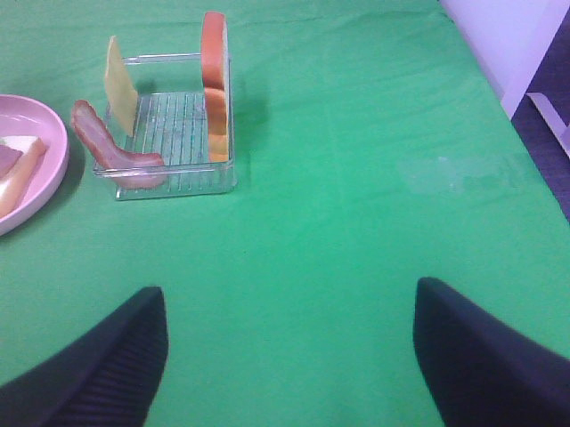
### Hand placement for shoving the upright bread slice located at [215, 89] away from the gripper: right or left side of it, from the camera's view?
right

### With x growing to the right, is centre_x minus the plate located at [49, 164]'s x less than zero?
no

